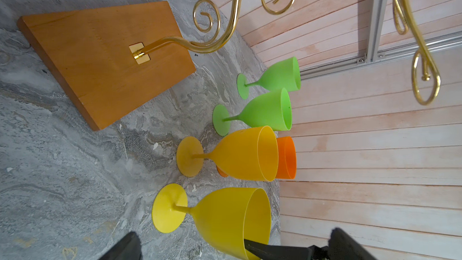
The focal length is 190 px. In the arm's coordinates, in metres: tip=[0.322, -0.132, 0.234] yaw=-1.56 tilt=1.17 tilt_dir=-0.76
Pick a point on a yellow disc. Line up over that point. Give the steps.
Yellow disc: pixel (168, 219)
Spot straight below the gripper: (63, 209)
Offset right in the picture ≈ 0.143 m
Offset up in the picture ≈ -0.029 m
Picture right, in the arm's axes = (cos(yaw), sin(yaw)) = (cos(-1.56), sin(-1.56)) = (0.011, -1.000)
Picture up, in the arm's axes = (-sin(yaw), cos(yaw)) = (1.000, 0.011)
Move = offset right × picture right + offset up × picture up = 0.143 × (0.011, -1.000) + (-0.029) × (1.000, 0.011) = (-0.027, -0.143) m
New position = tip + move = (0.322, -0.132) + (-0.027, -0.143) = (0.295, -0.275) m
Length of the move = √((-0.027)² + (-0.143)²) = 0.146 m
Lined up to begin with (within 0.02 m)? 0.146 ≥ 0.02, so no
